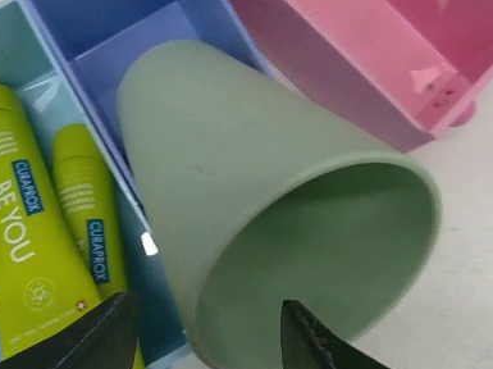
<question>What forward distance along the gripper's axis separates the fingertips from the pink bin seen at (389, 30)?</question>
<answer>about 190 mm</answer>
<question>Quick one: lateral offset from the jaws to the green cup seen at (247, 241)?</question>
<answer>14 mm right</answer>
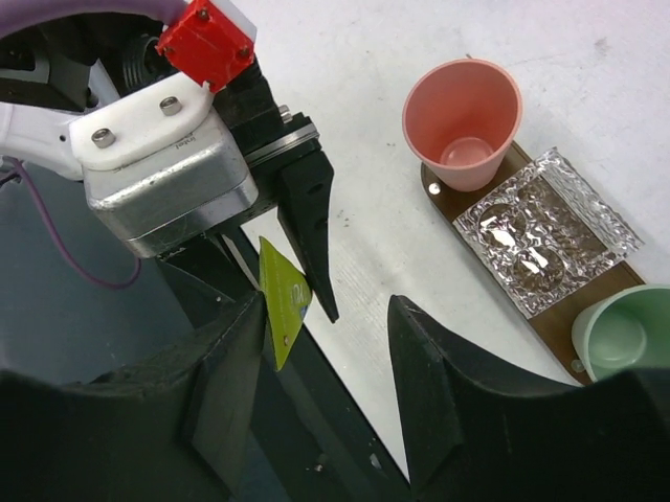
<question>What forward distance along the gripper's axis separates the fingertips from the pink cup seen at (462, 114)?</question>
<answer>about 264 mm</answer>
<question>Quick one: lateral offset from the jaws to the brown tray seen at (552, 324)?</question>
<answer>211 mm right</answer>
